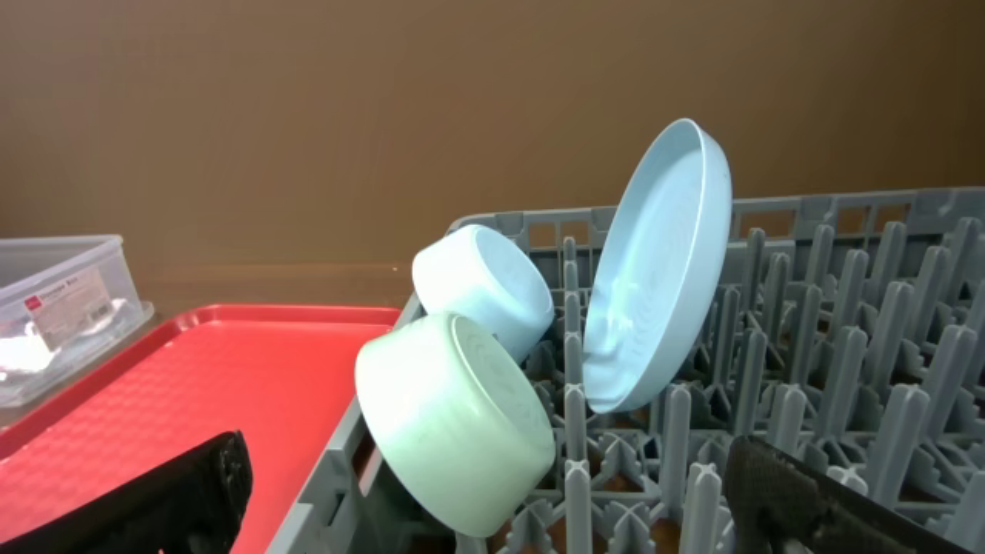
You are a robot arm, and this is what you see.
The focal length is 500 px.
Q: Checking alignment with the plate at (662, 260): does the arm go left or right?
A: right B: left
A: A
Q: Report the distance the plate at (662, 260) lies ahead of the fingertips along the gripper's heading.
A: 41.2 centimetres B: 24.4 centimetres
A: B
